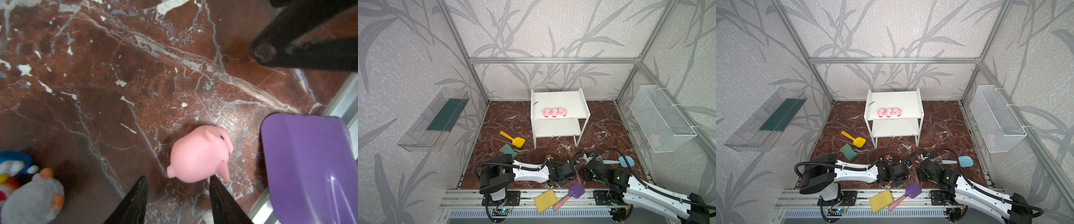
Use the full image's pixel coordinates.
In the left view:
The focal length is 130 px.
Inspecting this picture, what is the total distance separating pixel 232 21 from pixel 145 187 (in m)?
0.141

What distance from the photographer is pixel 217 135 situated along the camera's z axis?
83 mm

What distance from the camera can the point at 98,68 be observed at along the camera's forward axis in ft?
0.344

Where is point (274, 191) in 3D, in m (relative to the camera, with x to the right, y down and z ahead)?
(0.069, 0.054, 0.090)

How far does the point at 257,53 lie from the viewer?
64 mm

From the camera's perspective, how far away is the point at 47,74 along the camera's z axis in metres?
0.105

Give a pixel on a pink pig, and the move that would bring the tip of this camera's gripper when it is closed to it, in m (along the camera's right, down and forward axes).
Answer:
(199, 155), offset (0.014, -0.025, -0.015)

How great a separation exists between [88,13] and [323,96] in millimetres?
206

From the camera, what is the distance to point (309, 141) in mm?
93

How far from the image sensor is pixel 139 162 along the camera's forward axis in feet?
0.347

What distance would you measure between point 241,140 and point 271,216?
0.066 m

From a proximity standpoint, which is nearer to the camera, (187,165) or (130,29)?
(187,165)

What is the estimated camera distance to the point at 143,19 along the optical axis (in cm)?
10.4

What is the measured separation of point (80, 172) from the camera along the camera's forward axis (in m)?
0.106

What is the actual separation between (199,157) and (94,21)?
13.0 cm

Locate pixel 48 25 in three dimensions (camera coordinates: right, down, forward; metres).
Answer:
(-0.109, -0.067, 0.105)

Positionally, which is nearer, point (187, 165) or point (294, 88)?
point (187, 165)

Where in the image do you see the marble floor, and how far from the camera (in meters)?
(96, 77), 0.105 meters
